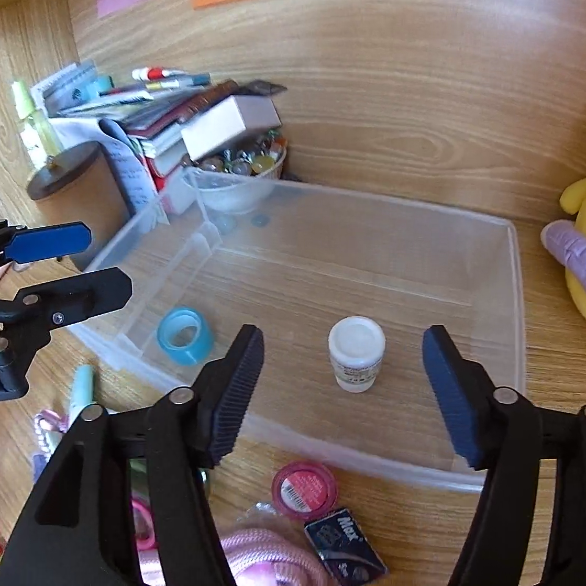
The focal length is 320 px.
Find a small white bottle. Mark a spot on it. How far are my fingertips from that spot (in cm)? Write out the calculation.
Where the fingertips would meet: at (343, 342), depth ≈ 12.9 cm
Small white bottle: at (357, 339), depth ≈ 16.2 cm
Ahead = object depth - fingertip depth = 16.2 - 12.9 = 3.3 cm
Right of the fingertips ≈ 0.7 cm
Down from the fingertips ≈ 0.8 cm
Straight-line distance = sqrt(ahead^2 + right^2 + down^2) = sqrt(3.3^2 + 0.7^2 + 0.8^2) = 3.5 cm
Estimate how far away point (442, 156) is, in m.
0.296
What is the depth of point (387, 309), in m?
0.237
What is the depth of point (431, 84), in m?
0.251
